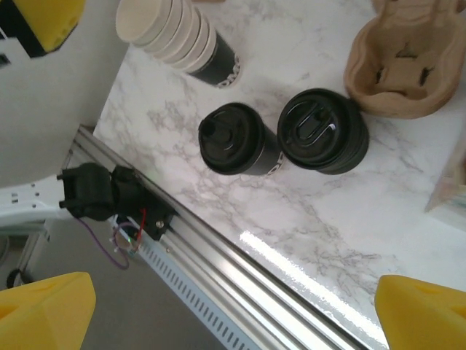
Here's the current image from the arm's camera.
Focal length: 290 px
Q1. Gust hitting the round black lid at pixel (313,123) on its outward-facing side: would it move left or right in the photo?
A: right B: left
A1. B: left

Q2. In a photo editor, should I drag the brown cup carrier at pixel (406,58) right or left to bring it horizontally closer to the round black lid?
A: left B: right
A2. A: left

